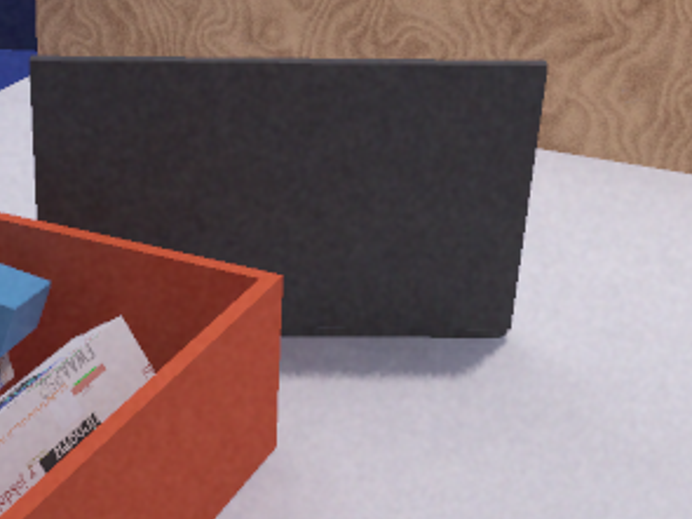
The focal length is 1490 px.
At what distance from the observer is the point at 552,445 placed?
3.192 ft

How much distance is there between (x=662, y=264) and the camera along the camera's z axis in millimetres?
1236

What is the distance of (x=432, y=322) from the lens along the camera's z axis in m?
1.086

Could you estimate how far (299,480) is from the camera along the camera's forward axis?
3.009ft

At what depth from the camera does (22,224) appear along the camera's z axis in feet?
3.100

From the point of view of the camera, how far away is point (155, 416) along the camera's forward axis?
30.17 inches

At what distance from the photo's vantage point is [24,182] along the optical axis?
132.6cm

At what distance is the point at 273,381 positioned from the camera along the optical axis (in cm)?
91.8

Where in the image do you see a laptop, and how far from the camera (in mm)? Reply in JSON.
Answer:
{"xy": [306, 177], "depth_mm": 1013}

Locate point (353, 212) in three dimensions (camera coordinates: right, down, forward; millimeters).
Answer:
(5, -32, 1031)
